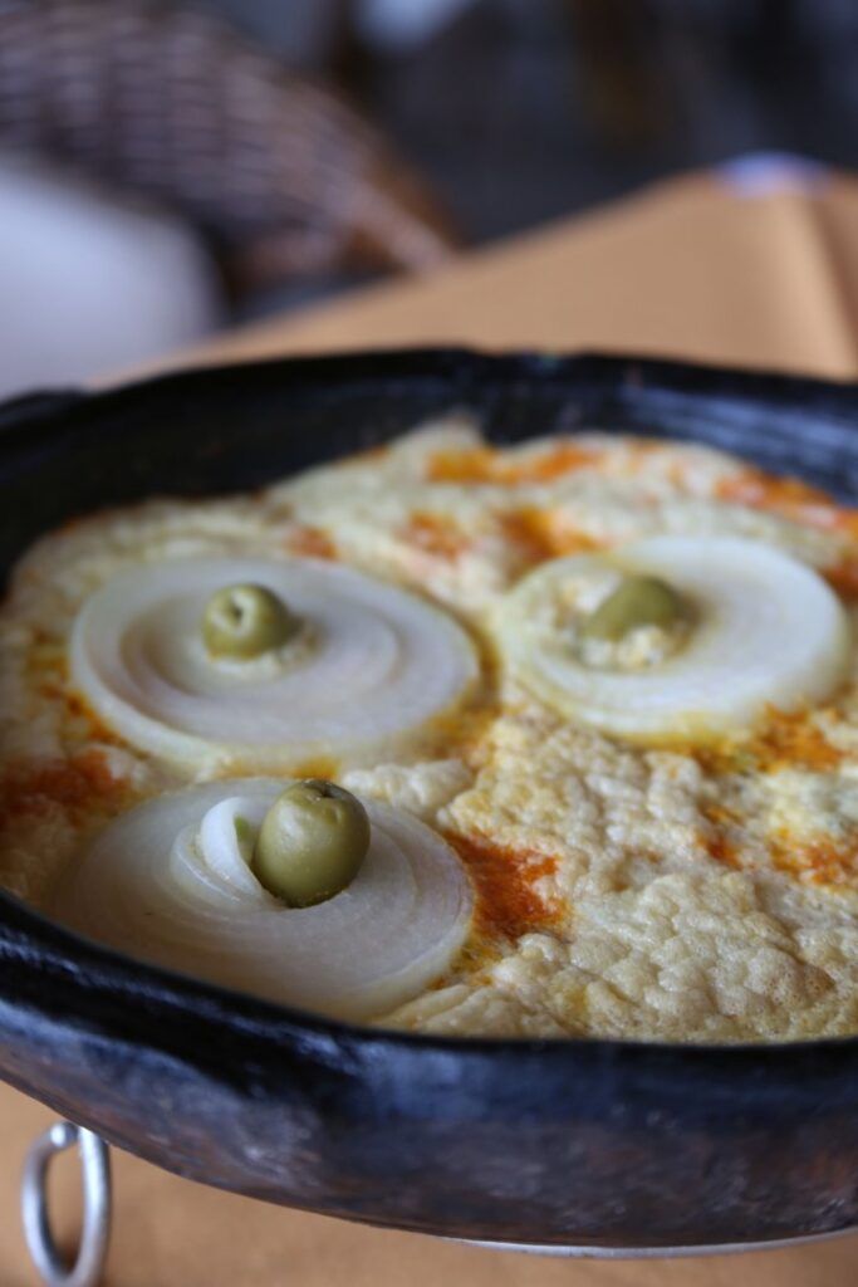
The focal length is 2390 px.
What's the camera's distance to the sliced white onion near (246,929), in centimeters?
41.8 cm.
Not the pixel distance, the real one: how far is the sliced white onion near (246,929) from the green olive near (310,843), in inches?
0.7 in.
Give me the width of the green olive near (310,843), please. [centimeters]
1.9 cm.
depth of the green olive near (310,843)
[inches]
16.5 in.
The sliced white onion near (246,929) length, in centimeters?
7.2 cm.
